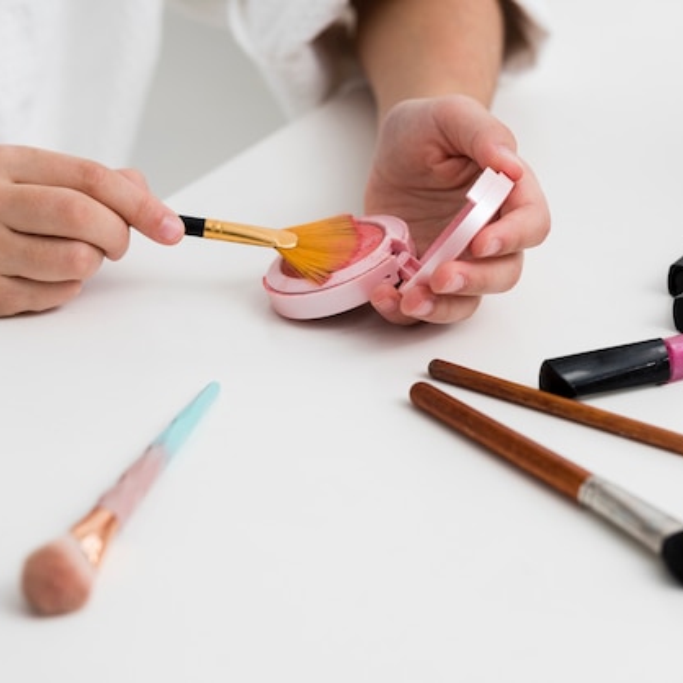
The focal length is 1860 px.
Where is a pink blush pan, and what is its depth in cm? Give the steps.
Location: (383, 257)
Endpoints: (275, 309), (510, 188)
Size in the image = √((510 − 275)² + (309 − 188)²) = 264 px
Real size ≈ 10.8 cm
Distance = focal length × real size ÷ size in the image = 1860 × 10.8 ÷ 264 = 76.1 cm
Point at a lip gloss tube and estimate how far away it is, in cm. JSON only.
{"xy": [680, 355], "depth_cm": 71.3}
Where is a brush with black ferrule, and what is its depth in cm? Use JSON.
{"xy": [607, 500], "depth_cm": 63.4}
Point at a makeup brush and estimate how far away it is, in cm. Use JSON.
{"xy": [618, 424], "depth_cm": 67.8}
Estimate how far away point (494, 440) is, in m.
0.669
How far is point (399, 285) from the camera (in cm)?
76.0
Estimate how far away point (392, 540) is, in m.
0.630
